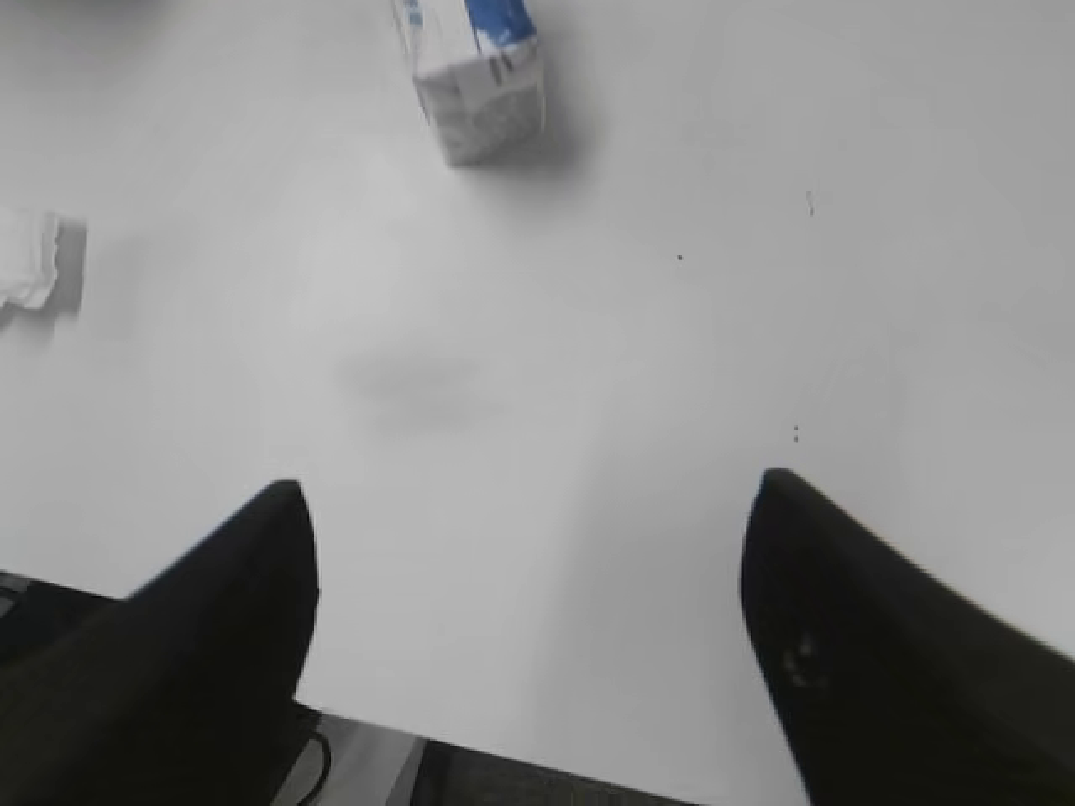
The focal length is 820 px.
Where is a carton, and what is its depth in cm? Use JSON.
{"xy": [477, 68], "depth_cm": 21.9}
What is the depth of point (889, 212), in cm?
31.6
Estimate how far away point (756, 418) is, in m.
0.319
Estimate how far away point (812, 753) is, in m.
0.100
